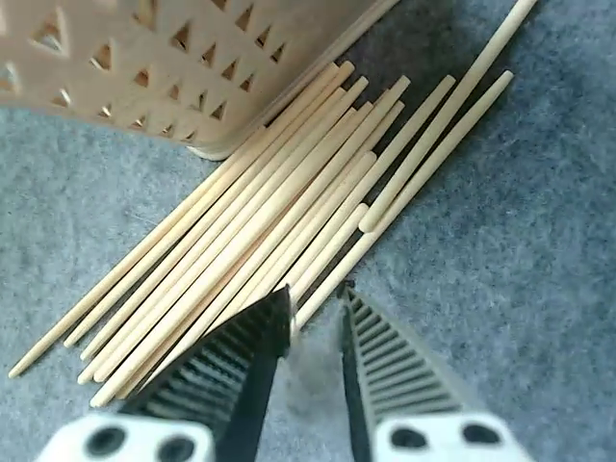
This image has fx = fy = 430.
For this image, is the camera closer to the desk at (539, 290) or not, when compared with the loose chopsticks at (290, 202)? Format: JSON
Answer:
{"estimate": true}
